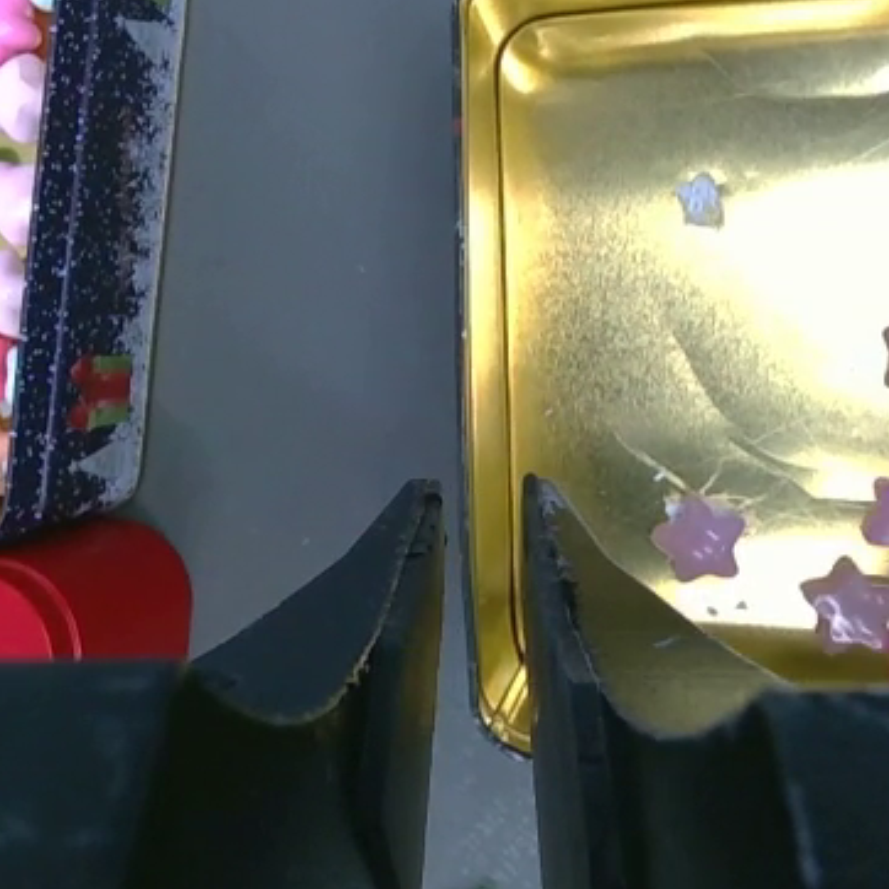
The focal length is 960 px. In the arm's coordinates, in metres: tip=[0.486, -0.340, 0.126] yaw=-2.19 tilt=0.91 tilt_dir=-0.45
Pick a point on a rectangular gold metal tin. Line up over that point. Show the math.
Rectangular gold metal tin: pixel (828, 60)
Where the gripper would land: (563, 465)
Gap right in the image ≈ 0.064 m
Gap up in the image ≈ 0.097 m
Image right, in the arm's axes = (cos(yaw), sin(yaw)) = (cos(-2.19), sin(-2.19)) = (-0.580, -0.814)
Image up, in the arm's axes = (-sin(yaw), cos(yaw)) = (0.814, -0.580)
Move = gap right · image right + gap up · image up = 0.064 · (-0.580, -0.814) + 0.097 · (0.814, -0.580) = (0.042, -0.108) m
Goal = tip + move = (0.486, -0.340) + (0.042, -0.108) = (0.528, -0.448) m
Length of the move = √(0.042² + (-0.108)²) = 0.116 m
Already lined up (within 0.02 m)? 0.116 ≥ 0.02, so no
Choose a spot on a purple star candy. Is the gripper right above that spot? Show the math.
Purple star candy: pixel (701, 531)
Where the gripper would land: (563, 465)
Gap right in the image ≈ 0.033 m
Gap up in the image ≈ -0.016 m
Image right, in the arm's axes = (cos(yaw), sin(yaw)) = (cos(-2.19), sin(-2.19)) = (-0.580, -0.814)
Image up, in the arm's axes = (-sin(yaw), cos(yaw)) = (0.814, -0.580)
Move = gap right · image right + gap up · image up = 0.033 · (-0.580, -0.814) + (-0.016) · (0.814, -0.580) = (-0.032, -0.018) m
Goal = tip + move = (0.486, -0.340) + (-0.032, -0.018) = (0.454, -0.358) m
Length of the move = √((-0.032)² + (-0.018)²) = 0.037 m
Lined up (within 0.02 m)? 0.037 ≥ 0.02, so no
